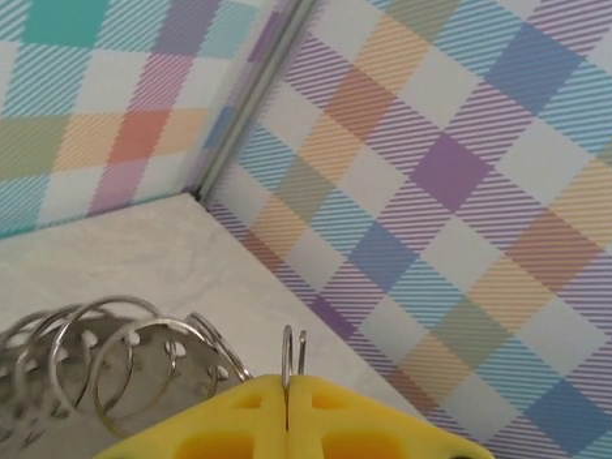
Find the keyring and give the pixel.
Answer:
[95, 365]

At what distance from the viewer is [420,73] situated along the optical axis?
746 millimetres

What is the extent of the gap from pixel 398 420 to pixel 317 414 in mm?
12

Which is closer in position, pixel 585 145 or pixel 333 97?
pixel 585 145

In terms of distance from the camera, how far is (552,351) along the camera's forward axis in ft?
2.46

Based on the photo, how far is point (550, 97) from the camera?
67.6 centimetres

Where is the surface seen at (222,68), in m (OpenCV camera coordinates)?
(-0.128, -0.247, 0.772)

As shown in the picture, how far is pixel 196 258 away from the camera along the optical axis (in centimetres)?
78.4

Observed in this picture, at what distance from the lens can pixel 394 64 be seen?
0.76 m

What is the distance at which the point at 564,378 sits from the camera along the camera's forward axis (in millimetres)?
749

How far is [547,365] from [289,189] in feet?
1.58

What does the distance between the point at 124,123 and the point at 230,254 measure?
10.68 inches

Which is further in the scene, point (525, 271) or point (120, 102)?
point (525, 271)

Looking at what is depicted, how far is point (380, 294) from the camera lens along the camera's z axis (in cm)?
85.5

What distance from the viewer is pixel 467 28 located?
0.70 meters

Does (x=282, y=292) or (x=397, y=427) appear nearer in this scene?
(x=397, y=427)

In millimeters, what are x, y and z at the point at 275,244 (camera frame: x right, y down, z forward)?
(-55, 27, 932)

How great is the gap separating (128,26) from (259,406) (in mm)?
586
